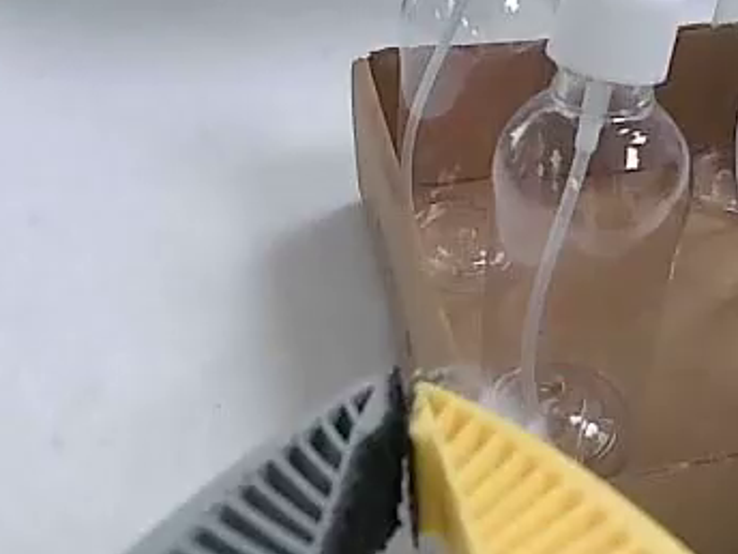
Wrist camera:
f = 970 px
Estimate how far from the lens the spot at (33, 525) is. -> 302 mm
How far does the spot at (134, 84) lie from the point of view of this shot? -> 470 mm
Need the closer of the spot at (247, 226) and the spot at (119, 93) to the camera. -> the spot at (247, 226)
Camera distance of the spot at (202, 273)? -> 374 mm
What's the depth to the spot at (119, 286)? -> 371 mm
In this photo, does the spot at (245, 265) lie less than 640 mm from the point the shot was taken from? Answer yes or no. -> yes
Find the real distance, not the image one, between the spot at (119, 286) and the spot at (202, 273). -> 30 mm
